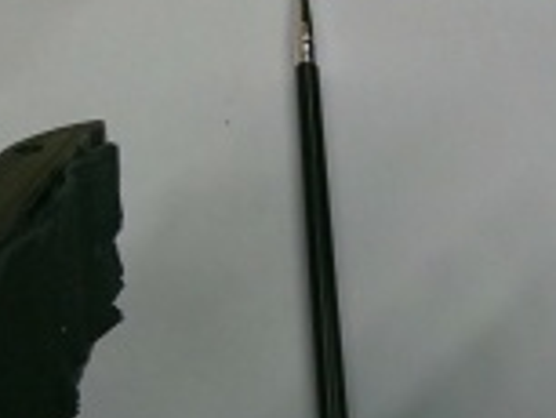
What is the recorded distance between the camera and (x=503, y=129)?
18.9cm

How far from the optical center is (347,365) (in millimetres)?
167

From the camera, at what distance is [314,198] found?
0.181 meters

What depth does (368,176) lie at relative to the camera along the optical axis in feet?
0.609

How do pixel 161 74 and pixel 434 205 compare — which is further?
pixel 161 74

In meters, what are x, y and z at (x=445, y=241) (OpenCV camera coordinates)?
(0.038, 0.007, 0.178)

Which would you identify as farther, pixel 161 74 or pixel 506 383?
pixel 161 74

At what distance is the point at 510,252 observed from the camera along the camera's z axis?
6.91 inches

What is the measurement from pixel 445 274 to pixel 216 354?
53mm

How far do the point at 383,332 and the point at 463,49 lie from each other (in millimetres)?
79

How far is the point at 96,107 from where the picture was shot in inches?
7.80

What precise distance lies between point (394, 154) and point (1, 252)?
12.7 cm

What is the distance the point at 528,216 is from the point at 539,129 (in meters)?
0.024

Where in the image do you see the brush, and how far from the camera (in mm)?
[321, 259], 174 mm

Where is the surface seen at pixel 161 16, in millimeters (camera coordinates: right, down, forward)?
(-31, -52, 210)

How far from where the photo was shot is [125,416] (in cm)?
16.5

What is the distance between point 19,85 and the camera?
202 millimetres
